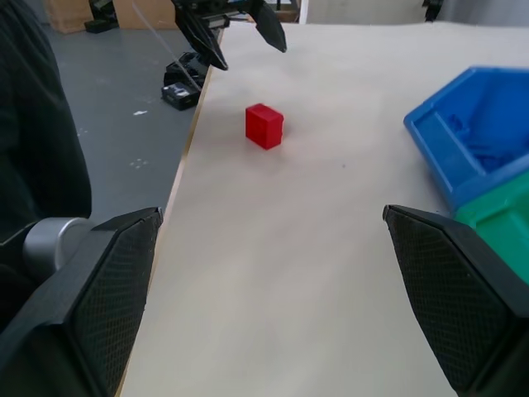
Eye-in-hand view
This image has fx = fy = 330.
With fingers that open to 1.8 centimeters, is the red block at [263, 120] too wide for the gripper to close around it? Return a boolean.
True
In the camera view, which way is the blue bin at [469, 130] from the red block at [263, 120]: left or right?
Right.
